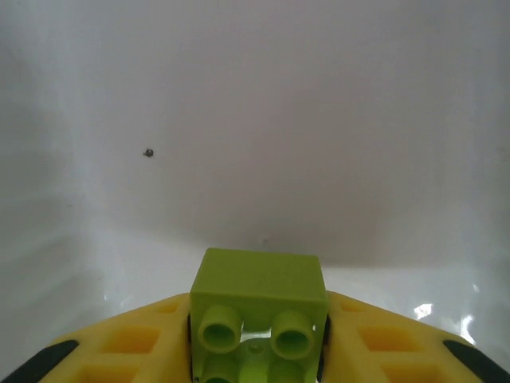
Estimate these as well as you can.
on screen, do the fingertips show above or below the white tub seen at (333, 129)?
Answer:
below
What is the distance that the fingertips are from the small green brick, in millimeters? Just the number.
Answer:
26
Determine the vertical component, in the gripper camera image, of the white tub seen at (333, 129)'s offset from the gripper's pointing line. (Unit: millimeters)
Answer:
47 up
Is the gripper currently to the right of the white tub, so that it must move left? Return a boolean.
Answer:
false
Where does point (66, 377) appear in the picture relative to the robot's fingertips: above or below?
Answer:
below
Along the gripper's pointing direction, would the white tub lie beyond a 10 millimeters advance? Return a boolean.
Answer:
true
